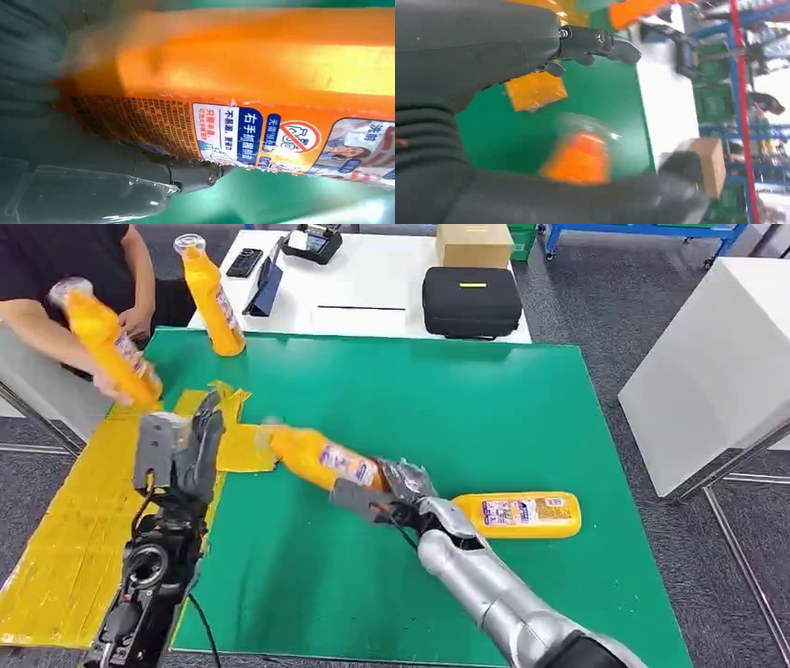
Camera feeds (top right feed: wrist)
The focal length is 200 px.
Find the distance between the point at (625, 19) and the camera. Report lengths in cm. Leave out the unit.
65.8
